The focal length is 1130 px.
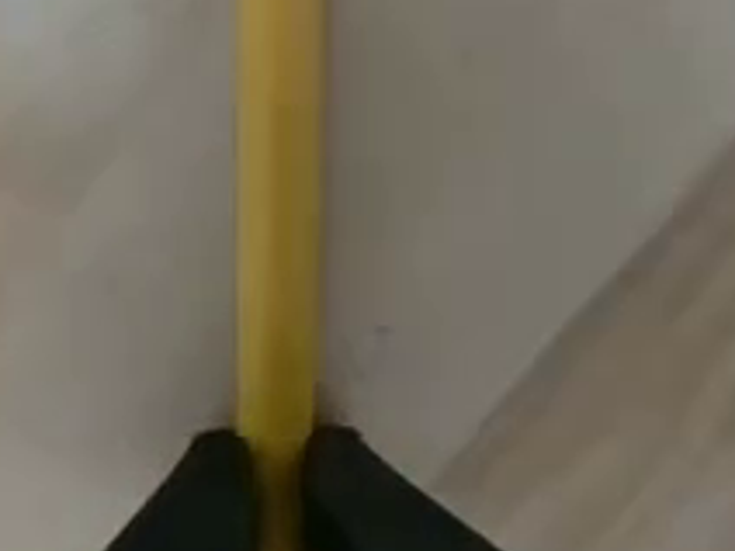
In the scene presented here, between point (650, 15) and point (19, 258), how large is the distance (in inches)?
2.18

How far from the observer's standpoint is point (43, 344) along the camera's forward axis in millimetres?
99

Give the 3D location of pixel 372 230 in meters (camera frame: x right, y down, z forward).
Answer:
(0.000, -0.004, 0.096)

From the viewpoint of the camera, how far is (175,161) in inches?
3.68

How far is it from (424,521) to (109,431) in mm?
33

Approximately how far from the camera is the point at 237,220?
3.74 inches

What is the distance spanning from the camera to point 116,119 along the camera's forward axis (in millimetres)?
92

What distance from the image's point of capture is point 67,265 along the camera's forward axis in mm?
96

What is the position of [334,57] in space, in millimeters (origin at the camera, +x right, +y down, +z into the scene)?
(-3, -17, 91)

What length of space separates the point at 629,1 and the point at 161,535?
0.176ft

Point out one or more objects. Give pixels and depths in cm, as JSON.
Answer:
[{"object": "yellow pencil", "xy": [275, 181], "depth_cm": 9.1}]

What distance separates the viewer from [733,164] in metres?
0.095

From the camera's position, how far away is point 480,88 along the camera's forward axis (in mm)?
92

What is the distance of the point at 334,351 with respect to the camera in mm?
99

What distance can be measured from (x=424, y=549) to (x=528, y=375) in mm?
25
